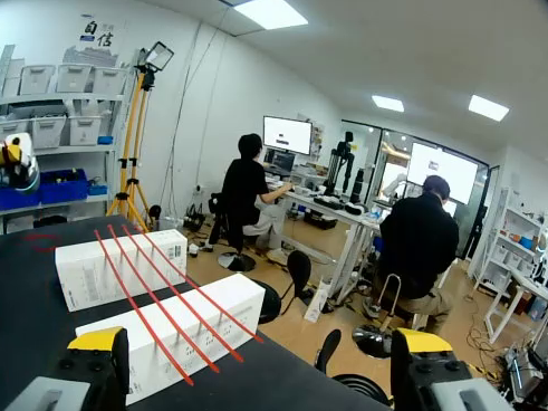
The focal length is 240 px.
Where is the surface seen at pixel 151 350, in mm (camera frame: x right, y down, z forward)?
(-135, 157, 197)

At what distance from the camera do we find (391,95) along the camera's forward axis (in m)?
3.555

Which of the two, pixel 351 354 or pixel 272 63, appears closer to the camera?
pixel 351 354

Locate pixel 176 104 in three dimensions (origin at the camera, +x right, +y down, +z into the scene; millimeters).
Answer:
(-1110, -1217, 2421)

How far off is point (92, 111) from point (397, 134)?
596.4 cm

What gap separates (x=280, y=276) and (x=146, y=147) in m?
1.981

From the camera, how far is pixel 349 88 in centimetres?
397.9

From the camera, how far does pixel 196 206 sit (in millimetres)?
3115

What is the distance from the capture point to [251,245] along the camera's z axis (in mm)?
2502

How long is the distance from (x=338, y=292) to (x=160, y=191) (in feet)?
7.403

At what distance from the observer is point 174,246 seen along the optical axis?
1.456ft

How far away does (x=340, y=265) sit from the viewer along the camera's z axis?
180.6 cm

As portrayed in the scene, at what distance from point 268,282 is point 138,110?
216.8 centimetres

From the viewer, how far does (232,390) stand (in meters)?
0.255

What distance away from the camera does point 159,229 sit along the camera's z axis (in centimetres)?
205.8

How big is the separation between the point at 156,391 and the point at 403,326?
206.7 cm

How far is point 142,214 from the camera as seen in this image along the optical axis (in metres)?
2.414

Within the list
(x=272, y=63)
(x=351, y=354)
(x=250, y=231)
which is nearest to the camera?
(x=351, y=354)

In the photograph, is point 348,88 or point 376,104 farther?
point 376,104

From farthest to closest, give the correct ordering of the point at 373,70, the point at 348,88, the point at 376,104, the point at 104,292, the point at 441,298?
the point at 376,104, the point at 348,88, the point at 373,70, the point at 441,298, the point at 104,292

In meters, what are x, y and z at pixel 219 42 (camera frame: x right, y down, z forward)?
(-0.675, -2.187, 2.525)

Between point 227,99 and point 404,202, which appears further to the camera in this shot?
point 227,99

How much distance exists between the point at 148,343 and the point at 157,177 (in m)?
2.672
